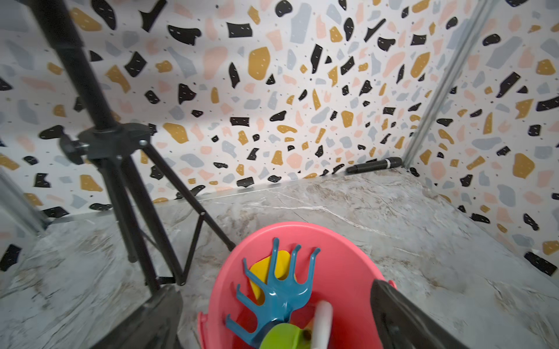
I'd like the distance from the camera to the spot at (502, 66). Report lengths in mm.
525 mm.

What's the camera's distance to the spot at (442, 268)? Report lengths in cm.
45.4 cm.

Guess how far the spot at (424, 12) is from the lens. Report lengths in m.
0.513 m.

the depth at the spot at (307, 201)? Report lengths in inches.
23.1 in.

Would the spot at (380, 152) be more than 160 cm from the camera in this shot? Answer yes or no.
No.

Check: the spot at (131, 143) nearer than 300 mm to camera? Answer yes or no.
Yes.

